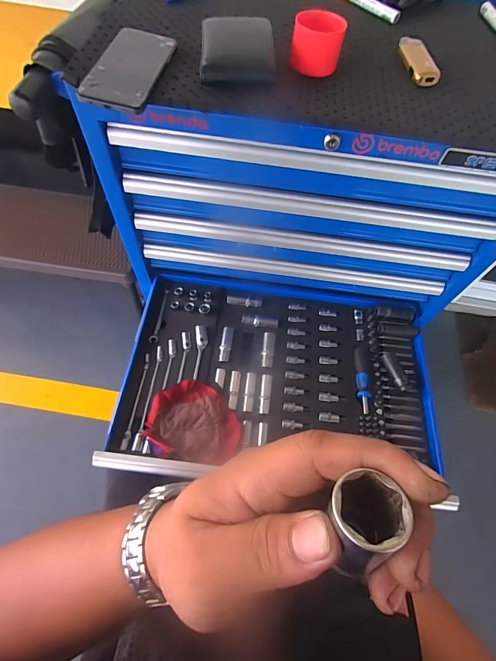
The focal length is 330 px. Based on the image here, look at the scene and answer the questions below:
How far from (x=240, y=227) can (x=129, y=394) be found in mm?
409

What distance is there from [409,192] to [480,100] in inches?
6.16

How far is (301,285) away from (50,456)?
1.01m

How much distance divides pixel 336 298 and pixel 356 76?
417 millimetres

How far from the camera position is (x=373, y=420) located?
0.61 meters

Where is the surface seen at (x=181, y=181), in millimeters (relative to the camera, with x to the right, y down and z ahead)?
(-119, -267, 591)

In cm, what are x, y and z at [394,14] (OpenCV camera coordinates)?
(23.5, -50.6, 52.9)

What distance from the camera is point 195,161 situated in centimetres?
57.3

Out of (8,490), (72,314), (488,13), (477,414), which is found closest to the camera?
(488,13)

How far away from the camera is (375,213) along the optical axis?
64.2 cm

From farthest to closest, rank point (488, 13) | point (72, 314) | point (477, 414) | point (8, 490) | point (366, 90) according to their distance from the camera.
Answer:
point (72, 314)
point (477, 414)
point (8, 490)
point (488, 13)
point (366, 90)

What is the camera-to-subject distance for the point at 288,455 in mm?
133

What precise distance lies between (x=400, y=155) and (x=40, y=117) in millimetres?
530

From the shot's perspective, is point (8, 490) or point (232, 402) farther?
point (8, 490)

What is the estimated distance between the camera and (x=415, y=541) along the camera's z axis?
119mm

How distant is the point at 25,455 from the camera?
1.11m

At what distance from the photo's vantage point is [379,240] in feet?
2.23

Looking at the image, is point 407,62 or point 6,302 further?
point 6,302

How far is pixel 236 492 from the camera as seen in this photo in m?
0.14

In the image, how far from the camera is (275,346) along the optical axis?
688 mm

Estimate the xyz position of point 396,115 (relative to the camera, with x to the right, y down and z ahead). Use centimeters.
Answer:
(18.5, -26.7, 41.1)

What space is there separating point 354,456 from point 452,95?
545 mm

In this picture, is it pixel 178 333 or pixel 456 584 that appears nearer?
pixel 178 333
